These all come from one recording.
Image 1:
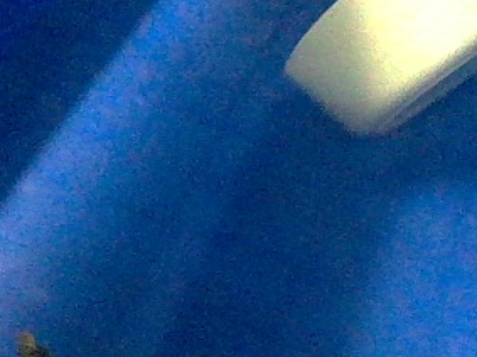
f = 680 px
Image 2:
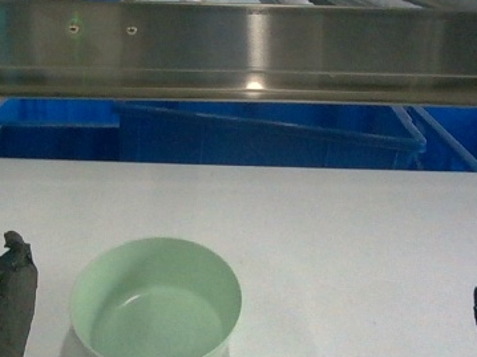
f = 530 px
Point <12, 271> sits 9 cm from the camera.
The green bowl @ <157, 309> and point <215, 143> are 43 cm apart.
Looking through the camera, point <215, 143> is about 81 cm away.
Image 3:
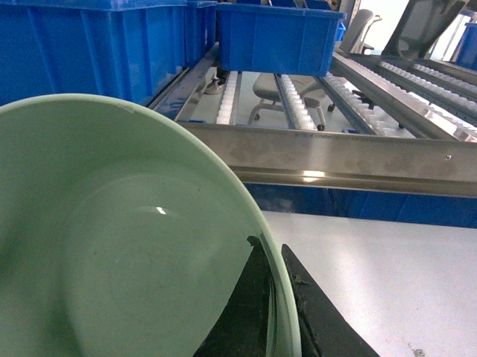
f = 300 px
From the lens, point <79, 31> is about 37 cm away.
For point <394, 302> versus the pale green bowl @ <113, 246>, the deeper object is point <394, 302>.
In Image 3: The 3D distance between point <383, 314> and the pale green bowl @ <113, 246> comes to 42 cm.
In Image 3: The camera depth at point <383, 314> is 42 cm.
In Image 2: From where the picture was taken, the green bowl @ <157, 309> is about 42 cm away.
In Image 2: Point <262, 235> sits 51 cm from the camera.
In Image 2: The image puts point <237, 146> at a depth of 81 cm.
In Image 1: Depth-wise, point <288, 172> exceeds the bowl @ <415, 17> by 5 cm.
